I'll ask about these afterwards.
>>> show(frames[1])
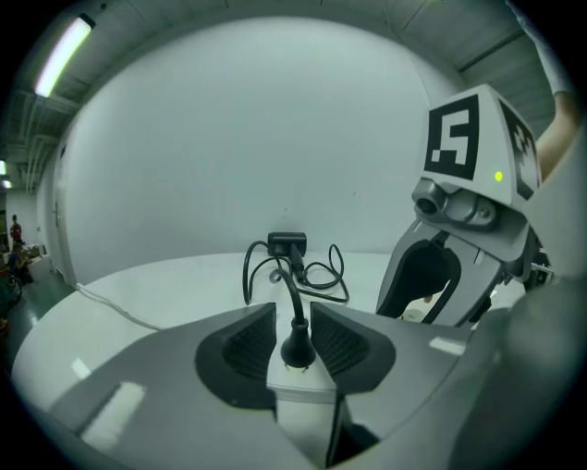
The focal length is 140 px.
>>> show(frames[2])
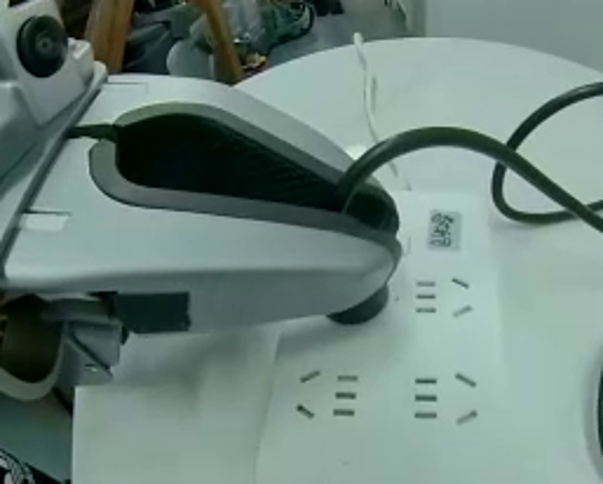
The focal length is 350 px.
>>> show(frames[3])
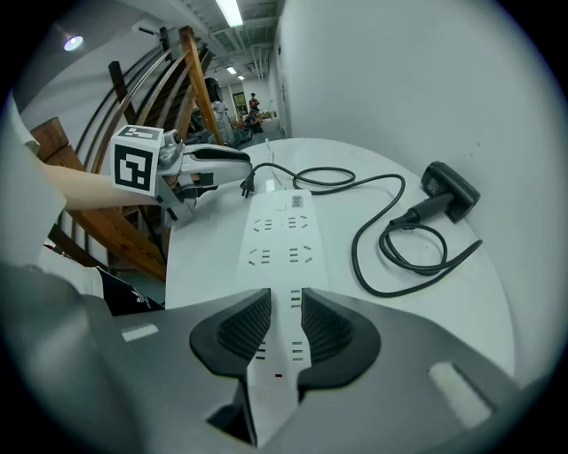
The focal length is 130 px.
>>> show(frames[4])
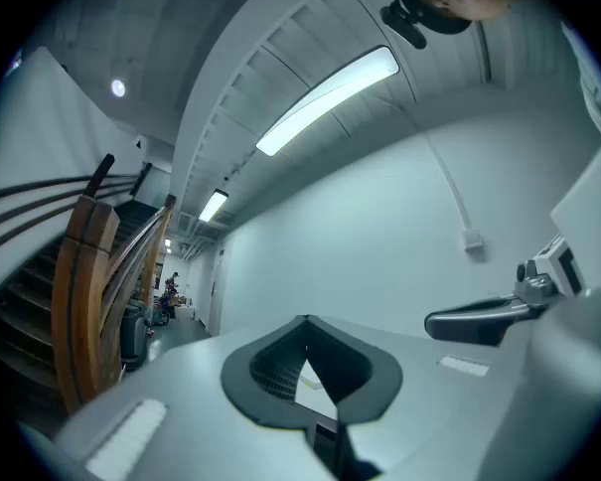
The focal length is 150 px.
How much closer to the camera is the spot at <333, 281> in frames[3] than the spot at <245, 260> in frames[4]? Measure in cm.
197.0 centimetres
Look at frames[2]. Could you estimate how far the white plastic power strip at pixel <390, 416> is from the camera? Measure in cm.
10.3 centimetres
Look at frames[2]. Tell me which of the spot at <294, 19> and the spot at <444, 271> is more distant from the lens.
the spot at <294, 19>
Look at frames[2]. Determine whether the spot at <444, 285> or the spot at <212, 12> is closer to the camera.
the spot at <444, 285>
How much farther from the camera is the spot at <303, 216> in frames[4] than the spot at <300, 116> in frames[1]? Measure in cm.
105.4 centimetres
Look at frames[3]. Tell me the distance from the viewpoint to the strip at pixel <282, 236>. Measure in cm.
13.9 centimetres
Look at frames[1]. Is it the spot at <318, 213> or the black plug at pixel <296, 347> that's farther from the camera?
the spot at <318, 213>
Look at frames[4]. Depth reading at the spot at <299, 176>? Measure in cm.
170.4 centimetres
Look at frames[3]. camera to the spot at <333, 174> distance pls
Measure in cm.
27.1 centimetres
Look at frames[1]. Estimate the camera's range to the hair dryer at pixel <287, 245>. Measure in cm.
40.2 centimetres
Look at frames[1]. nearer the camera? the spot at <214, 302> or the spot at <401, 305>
the spot at <401, 305>
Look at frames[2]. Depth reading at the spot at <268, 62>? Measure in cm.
296.4 centimetres
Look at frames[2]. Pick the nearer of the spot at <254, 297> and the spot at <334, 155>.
the spot at <254, 297>
